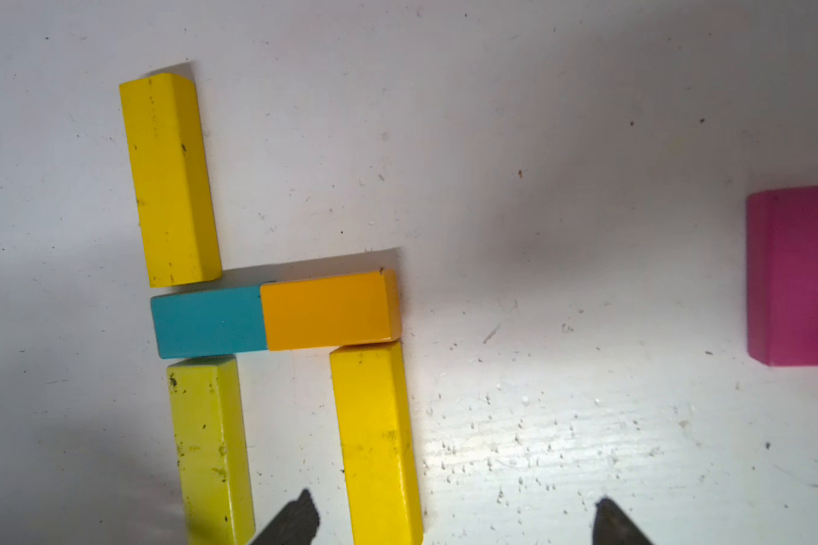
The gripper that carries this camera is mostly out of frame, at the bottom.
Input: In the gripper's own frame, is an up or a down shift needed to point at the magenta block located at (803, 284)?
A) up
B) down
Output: A) up
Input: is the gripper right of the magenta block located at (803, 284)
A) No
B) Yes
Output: A) No
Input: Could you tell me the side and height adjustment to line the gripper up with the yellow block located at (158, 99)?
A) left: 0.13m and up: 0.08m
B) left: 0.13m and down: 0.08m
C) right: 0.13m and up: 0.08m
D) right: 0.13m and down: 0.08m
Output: A) left: 0.13m and up: 0.08m
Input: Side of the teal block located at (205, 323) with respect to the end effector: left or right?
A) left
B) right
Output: A) left
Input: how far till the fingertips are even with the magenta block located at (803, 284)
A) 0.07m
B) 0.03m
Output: A) 0.07m
